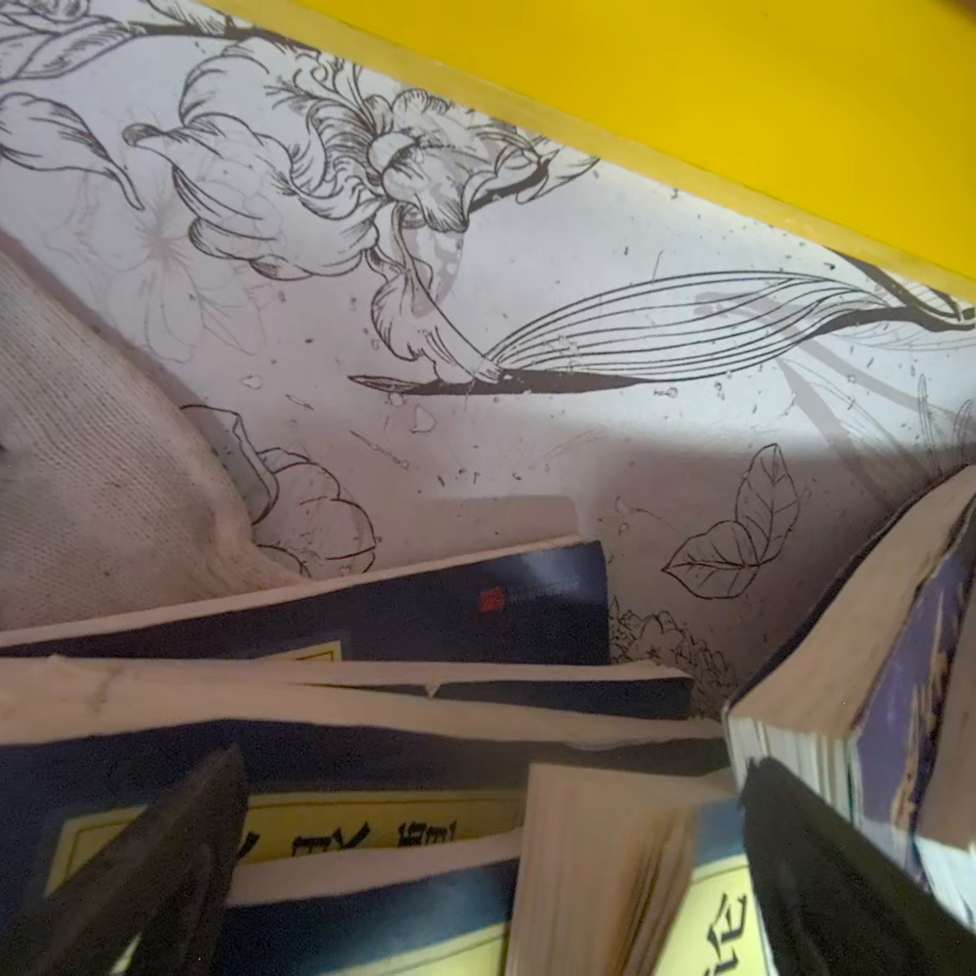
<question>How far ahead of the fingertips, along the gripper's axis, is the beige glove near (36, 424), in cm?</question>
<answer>5.9 cm.</answer>
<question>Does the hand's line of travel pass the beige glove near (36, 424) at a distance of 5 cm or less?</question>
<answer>No.</answer>
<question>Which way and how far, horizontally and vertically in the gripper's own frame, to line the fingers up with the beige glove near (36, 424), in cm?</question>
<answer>Left: 10.4 cm and up: 4.1 cm.</answer>
